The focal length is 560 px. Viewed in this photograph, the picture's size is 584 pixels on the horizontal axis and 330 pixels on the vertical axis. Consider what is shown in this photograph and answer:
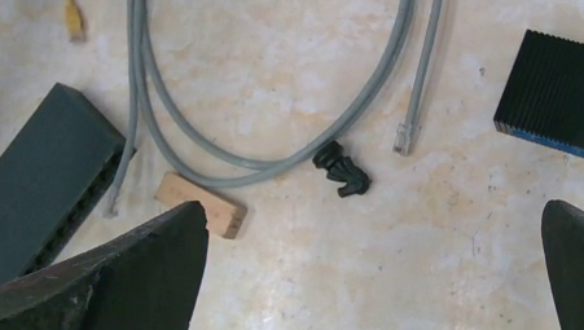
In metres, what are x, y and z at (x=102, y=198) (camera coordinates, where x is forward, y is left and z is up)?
(0.515, 0.158, -0.028)

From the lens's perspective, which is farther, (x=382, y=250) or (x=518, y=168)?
(x=382, y=250)

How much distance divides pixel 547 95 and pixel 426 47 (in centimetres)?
9.6

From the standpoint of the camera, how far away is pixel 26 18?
61.2 centimetres

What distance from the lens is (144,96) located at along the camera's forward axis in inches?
20.17

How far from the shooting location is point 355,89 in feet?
1.380

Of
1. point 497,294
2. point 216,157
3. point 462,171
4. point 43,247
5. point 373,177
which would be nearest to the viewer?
point 497,294

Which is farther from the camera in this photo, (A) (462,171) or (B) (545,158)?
(A) (462,171)

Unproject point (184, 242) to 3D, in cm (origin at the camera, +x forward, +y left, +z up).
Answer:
(13.7, 2.4, -1.8)

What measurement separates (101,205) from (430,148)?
0.954 ft

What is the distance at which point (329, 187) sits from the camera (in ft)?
1.360

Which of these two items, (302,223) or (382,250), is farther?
(302,223)

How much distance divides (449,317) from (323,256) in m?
0.099

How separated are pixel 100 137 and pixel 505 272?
13.44 inches

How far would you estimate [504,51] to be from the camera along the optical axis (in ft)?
1.218

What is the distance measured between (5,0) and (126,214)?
0.982 ft

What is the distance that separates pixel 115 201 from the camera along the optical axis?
506 mm

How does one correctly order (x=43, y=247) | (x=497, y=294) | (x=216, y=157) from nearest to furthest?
1. (x=497, y=294)
2. (x=216, y=157)
3. (x=43, y=247)

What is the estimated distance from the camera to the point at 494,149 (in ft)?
1.189

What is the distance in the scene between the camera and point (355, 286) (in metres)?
0.390

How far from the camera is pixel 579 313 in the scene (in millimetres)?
113

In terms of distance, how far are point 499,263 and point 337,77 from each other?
183mm

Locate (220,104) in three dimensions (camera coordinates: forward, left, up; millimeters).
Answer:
(476, 56, 51)
